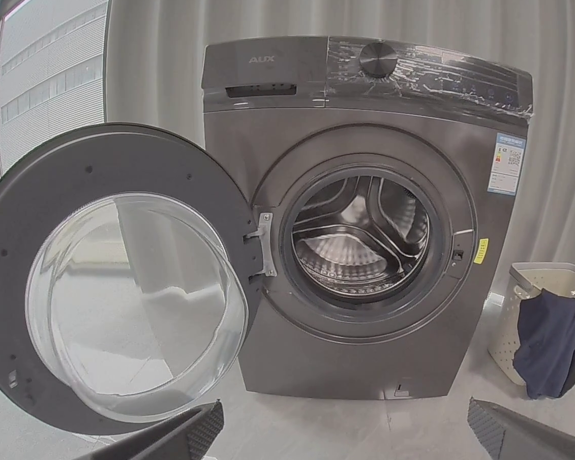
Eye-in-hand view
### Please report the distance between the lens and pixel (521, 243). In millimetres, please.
Maybe 931 mm.

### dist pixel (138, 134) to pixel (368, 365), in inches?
Just about 25 in.

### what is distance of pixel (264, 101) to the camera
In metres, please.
The depth is 0.44 m.

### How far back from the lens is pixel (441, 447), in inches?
Depth: 18 in.

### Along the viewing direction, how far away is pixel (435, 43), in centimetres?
About 76 cm.

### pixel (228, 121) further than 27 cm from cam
Yes

